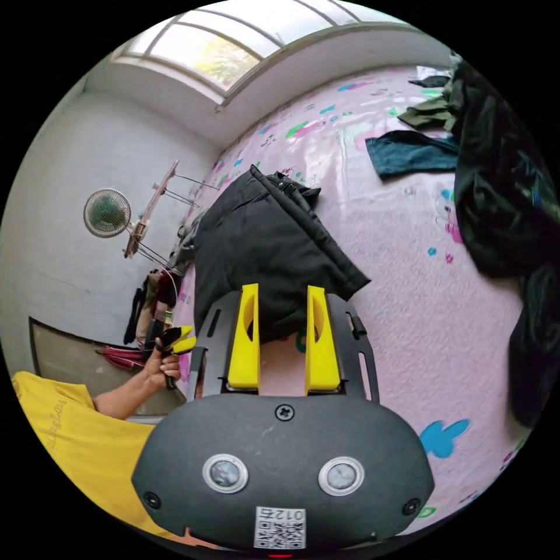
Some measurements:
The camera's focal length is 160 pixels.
- camera-to-spot at <207, 157> minus camera-to-spot at <347, 220> in inches? Format: JSON
- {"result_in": 49.8}
- I'm trying to figure out if the spot at <408, 237> or the spot at <187, 182> is closer to the camera. Which? Format: JSON
- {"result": "spot at <408, 237>"}
- Which is nearest the camera out of the pink sheet at <408, 304> and the spot at <235, 352>? Format: JSON
- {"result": "spot at <235, 352>"}
